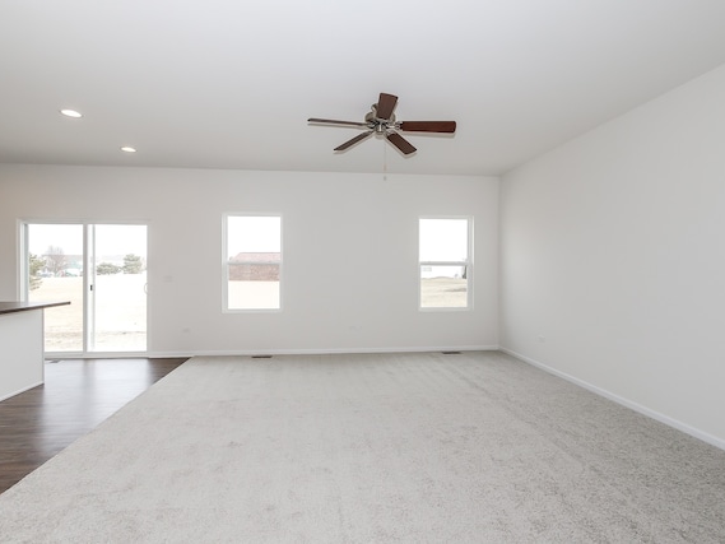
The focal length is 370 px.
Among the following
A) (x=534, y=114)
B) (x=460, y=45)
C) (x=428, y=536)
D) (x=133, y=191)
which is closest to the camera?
(x=428, y=536)

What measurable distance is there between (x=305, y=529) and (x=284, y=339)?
3833 mm

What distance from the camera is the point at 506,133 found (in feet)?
13.3

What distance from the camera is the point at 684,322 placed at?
9.93 ft

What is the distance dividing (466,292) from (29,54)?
555 cm

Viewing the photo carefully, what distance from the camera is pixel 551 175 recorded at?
4.69 metres

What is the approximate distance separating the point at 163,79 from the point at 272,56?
0.96 m

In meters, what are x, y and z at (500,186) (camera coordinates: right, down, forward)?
(2.15, -1.34, 5.95)

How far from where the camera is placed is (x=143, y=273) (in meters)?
5.35

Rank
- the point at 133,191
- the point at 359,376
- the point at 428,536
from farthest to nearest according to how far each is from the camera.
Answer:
the point at 133,191
the point at 359,376
the point at 428,536

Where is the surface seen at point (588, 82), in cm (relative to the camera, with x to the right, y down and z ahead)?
(174, -147, 295)

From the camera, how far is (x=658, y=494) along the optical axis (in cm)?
216

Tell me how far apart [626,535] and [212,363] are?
178 inches

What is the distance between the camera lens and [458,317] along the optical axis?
5880mm

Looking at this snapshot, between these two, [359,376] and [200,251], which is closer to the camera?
[359,376]

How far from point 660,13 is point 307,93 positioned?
232 cm

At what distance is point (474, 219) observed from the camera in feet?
19.5

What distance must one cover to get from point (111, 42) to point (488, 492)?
3.60 m

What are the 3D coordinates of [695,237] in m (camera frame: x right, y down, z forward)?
(2.54, -0.26, 2.94)

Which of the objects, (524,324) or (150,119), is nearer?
(150,119)

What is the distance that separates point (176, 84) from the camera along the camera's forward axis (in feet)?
9.55

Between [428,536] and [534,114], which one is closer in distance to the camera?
[428,536]

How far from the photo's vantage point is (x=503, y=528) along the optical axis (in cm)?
187
